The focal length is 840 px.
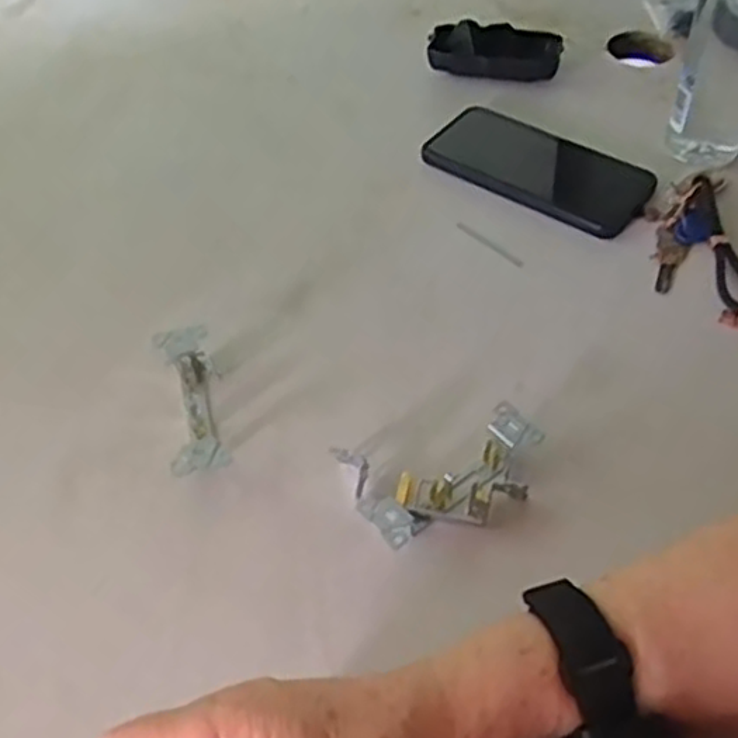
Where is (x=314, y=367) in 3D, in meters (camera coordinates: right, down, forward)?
(-0.033, -0.001, 0.519)

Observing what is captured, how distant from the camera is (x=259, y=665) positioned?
1.325 feet

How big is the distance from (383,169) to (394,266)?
0.394 feet

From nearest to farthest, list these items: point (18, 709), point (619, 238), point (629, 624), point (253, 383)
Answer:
point (629, 624), point (18, 709), point (253, 383), point (619, 238)

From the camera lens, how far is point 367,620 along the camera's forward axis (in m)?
0.41

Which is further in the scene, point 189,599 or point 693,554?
point 189,599

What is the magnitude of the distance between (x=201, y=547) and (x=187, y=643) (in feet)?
0.17

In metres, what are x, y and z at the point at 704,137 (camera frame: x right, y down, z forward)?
(0.259, -0.179, 0.640)

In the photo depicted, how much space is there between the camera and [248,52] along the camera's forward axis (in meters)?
0.77

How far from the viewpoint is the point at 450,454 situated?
1.572ft

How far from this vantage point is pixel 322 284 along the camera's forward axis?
56.8 centimetres

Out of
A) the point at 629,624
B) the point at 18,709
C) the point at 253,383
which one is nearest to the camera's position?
the point at 629,624

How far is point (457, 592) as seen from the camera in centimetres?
41.3

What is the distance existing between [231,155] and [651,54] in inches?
16.08

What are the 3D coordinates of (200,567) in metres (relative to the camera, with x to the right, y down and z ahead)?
(-0.087, 0.102, 0.439)

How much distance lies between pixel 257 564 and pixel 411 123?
39.7cm

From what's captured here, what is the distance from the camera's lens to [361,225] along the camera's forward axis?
0.60 meters

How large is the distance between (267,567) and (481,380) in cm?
17.2

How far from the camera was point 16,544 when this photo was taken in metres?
0.45

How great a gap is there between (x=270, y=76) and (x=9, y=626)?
51.7cm

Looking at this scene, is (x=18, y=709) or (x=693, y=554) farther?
(x=18, y=709)

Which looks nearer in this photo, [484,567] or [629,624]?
[629,624]

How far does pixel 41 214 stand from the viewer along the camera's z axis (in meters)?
0.62
